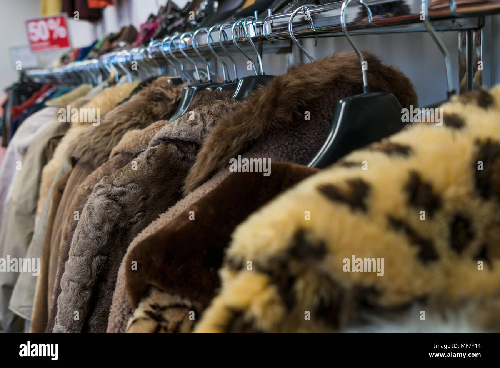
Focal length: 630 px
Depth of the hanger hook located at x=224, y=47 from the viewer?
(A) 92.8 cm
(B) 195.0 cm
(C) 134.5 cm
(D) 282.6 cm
C
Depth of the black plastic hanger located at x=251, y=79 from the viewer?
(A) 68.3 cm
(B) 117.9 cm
B
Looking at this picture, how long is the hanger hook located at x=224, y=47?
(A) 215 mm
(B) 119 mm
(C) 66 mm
B
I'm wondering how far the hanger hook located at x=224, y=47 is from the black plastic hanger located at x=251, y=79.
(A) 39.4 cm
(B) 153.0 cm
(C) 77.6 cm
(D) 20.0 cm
D
